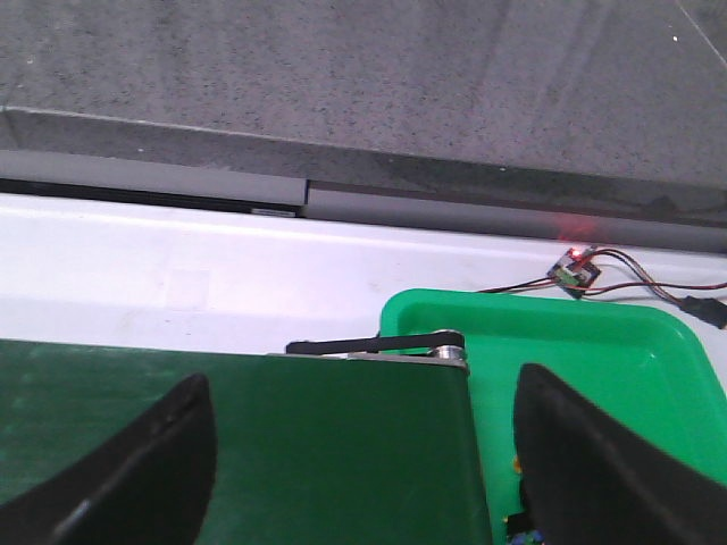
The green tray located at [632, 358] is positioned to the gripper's right.
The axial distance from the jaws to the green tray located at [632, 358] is 31 cm.
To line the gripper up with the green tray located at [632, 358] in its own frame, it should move 22 cm right and 17 cm down.
